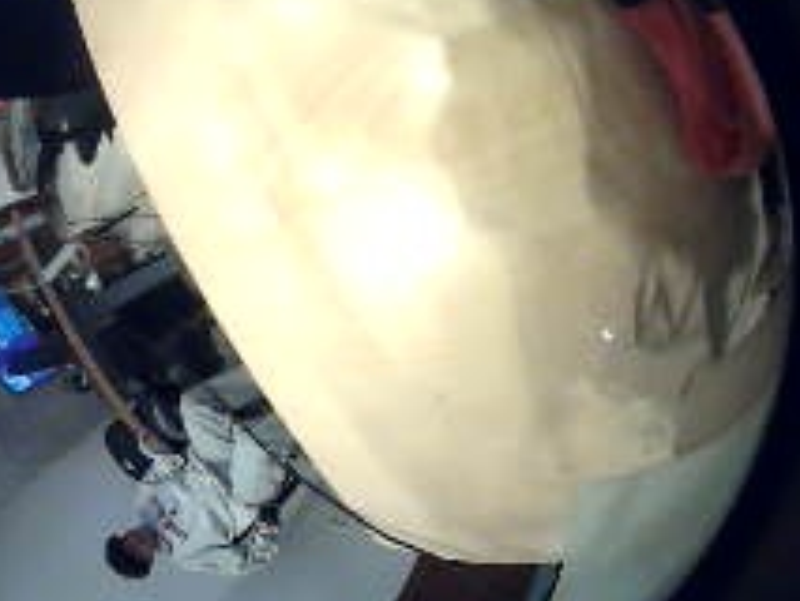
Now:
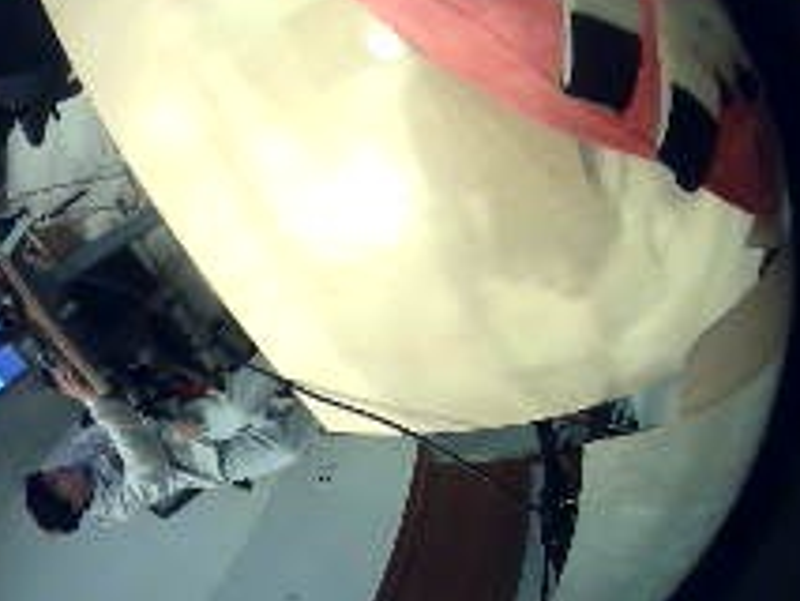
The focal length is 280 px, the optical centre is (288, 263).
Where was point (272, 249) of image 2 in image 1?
[376, 445]
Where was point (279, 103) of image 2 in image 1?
[452, 344]
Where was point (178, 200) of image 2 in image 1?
[263, 363]
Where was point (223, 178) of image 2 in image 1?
[335, 376]
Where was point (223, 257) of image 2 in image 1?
[310, 425]
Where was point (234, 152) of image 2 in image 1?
[361, 362]
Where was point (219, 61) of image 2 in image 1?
[370, 253]
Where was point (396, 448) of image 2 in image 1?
hidden
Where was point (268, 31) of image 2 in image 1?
[474, 246]
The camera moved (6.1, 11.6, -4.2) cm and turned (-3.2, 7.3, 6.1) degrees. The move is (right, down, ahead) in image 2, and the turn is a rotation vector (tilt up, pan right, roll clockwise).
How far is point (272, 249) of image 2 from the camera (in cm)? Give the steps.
Match in image 1: (376, 445)
Lens distortion: too large to triangulate
Estimated depth ≈ 21.6 cm
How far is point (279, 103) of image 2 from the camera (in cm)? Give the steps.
Match in image 1: (452, 344)
Lens distortion: too large to triangulate
Estimated depth ≈ 15.4 cm
